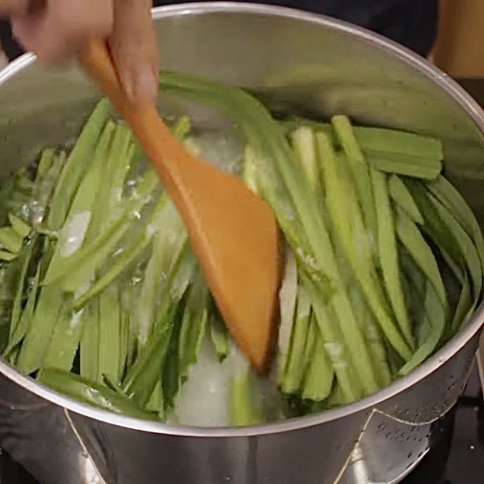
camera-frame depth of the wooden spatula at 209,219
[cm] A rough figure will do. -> 74
